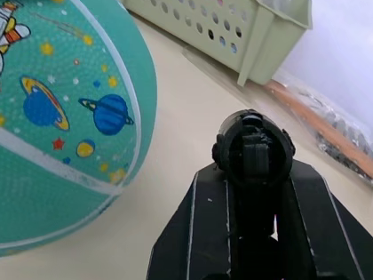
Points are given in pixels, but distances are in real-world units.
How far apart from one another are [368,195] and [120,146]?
40.8cm

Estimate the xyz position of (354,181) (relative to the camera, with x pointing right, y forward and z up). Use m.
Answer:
(0.241, 0.477, -0.059)

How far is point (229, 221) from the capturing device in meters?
0.07

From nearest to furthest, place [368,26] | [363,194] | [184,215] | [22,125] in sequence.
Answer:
[184,215] → [22,125] → [363,194] → [368,26]

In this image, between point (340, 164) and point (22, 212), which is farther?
point (340, 164)

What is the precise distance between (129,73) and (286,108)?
38.4cm

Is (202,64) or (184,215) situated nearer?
(184,215)

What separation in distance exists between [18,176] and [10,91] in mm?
36

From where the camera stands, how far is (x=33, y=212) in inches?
6.58

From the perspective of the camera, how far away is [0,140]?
0.474 feet

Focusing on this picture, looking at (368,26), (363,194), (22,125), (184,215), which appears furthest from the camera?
(368,26)

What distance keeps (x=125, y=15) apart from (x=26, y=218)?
0.372 feet

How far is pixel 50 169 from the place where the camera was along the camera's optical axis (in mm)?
161

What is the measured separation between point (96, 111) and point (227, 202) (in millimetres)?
111

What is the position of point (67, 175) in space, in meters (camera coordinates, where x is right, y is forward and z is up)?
(-0.055, 0.168, -0.017)

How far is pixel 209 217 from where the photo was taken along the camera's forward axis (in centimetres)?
7.0

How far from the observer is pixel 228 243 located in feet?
0.21

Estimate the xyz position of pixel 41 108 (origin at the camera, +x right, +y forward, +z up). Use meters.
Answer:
(-0.061, 0.152, 0.013)

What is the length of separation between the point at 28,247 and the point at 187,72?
33.2 centimetres

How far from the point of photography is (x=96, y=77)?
16.7cm

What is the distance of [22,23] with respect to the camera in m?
0.15

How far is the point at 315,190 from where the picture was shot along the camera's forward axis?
74 millimetres
